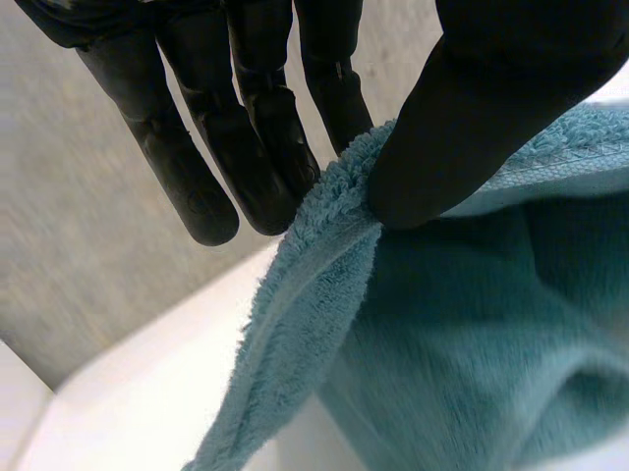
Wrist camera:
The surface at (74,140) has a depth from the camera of 50.7 centimetres.
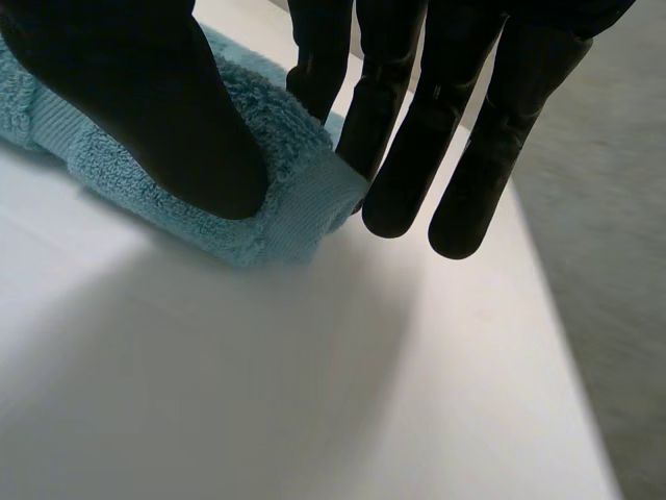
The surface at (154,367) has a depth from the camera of 10.5 centimetres.
